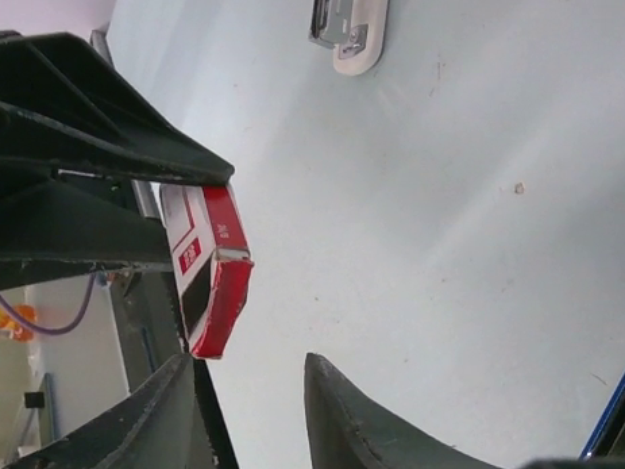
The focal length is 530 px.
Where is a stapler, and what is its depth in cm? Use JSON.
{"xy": [350, 3], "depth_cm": 25.6}
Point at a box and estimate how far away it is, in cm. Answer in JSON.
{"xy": [212, 262], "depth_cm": 15.8}
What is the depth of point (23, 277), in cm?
19.1
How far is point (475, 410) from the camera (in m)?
0.210
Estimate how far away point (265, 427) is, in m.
0.335
